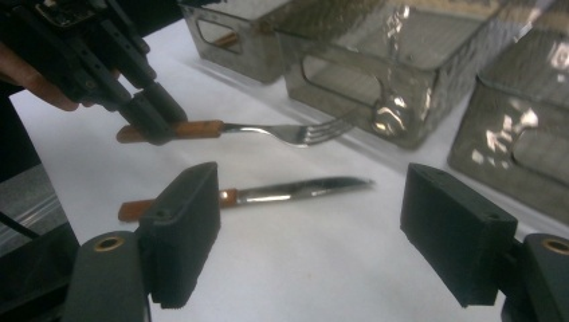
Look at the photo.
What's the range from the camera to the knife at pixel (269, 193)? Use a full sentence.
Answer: The camera sees the knife at pixel (269, 193) at a depth of 9.2 in.
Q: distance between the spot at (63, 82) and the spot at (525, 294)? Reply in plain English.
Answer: Straight-line distance, the spot at (63, 82) to the spot at (525, 294): 9.0 in.
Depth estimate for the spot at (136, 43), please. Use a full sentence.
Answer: The spot at (136, 43) lies at roughly 8.8 in from the camera.
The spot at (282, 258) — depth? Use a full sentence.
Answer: The estimated depth of the spot at (282, 258) from the camera is 7.8 in.
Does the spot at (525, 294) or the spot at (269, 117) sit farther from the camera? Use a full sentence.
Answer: Of the spot at (525, 294) and the spot at (269, 117), the more remote from the camera is the spot at (269, 117).
